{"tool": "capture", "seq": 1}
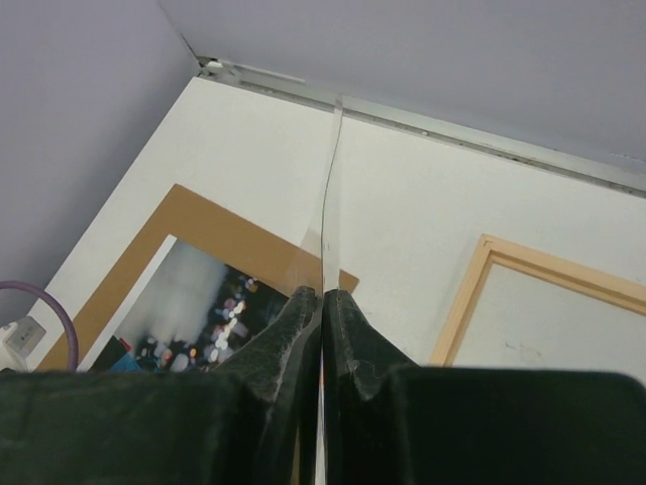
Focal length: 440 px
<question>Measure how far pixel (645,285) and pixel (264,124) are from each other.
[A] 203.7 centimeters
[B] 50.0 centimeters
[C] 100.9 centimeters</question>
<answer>B</answer>
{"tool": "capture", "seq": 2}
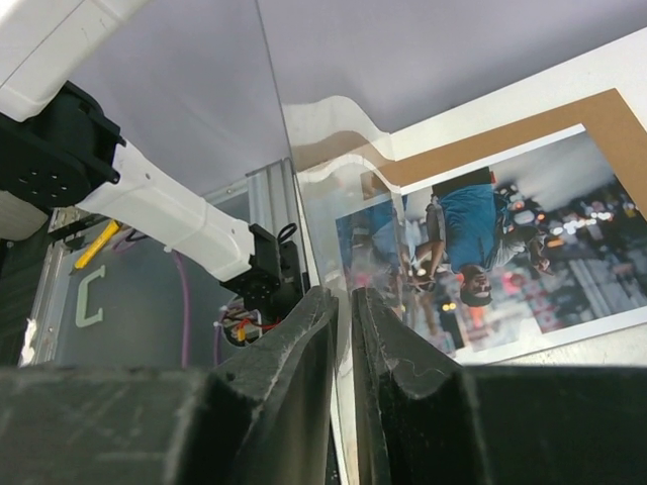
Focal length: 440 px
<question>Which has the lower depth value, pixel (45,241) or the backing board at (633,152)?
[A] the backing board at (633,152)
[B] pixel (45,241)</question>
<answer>A</answer>
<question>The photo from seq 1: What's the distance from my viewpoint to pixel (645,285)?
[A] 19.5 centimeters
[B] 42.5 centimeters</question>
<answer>B</answer>
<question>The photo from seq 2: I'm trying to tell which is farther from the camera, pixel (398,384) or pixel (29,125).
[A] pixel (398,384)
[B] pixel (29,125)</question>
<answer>B</answer>
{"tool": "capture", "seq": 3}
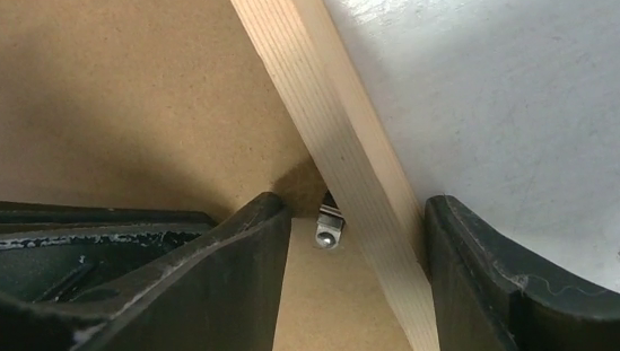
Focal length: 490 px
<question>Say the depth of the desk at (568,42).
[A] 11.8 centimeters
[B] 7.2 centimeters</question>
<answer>A</answer>
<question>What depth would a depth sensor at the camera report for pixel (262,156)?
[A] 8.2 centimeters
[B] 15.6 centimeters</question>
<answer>B</answer>
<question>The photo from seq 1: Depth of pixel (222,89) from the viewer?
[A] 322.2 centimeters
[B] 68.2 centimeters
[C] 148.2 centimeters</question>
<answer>B</answer>
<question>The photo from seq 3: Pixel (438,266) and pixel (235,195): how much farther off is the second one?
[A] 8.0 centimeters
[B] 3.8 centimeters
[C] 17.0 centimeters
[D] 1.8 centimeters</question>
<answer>B</answer>
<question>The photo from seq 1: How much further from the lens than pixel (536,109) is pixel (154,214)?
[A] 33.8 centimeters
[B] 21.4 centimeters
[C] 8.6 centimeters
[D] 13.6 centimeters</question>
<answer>D</answer>
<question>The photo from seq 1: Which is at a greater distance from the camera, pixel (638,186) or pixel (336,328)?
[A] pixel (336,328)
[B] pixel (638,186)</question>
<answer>B</answer>
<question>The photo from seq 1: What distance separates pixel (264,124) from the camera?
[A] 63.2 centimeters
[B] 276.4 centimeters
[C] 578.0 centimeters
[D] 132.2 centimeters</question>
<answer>A</answer>
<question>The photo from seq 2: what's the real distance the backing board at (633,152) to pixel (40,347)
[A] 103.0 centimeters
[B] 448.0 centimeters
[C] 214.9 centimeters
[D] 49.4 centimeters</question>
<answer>A</answer>
